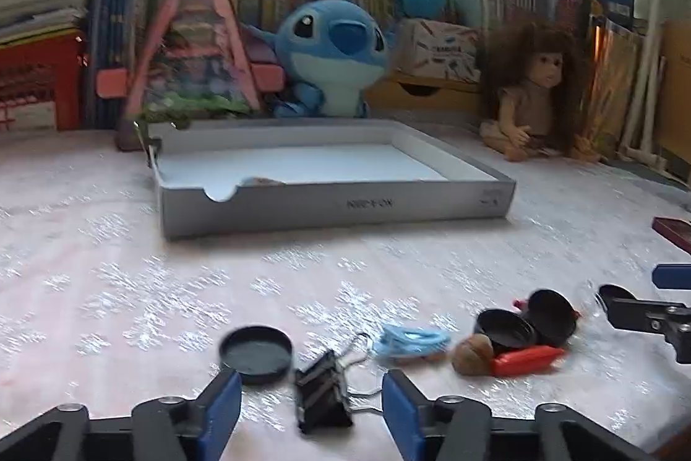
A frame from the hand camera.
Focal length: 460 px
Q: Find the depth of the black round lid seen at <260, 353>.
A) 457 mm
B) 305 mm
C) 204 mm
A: C) 204 mm
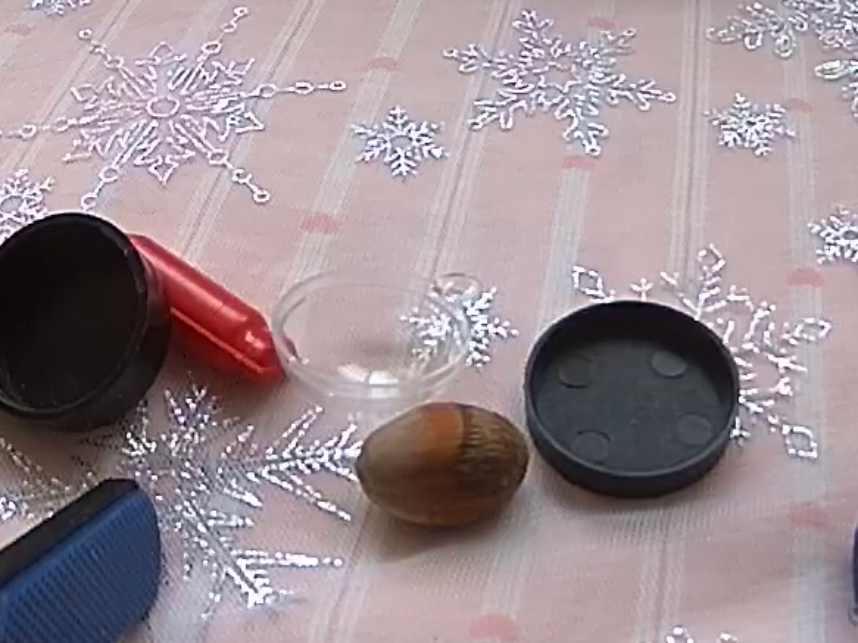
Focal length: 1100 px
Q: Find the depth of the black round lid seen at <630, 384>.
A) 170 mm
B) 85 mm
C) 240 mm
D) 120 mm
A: A) 170 mm
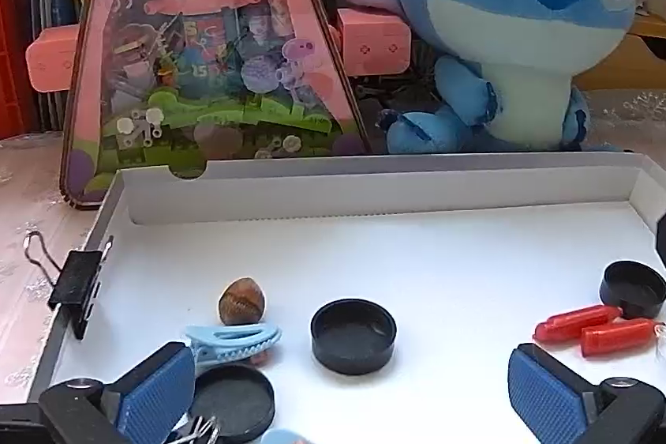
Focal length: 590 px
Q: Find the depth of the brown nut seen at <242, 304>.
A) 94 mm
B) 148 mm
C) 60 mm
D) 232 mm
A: D) 232 mm
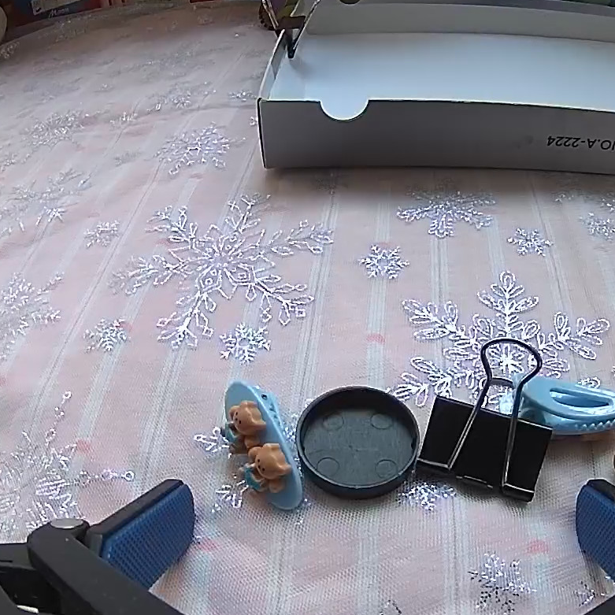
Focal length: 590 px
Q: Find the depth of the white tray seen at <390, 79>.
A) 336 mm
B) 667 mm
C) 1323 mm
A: A) 336 mm
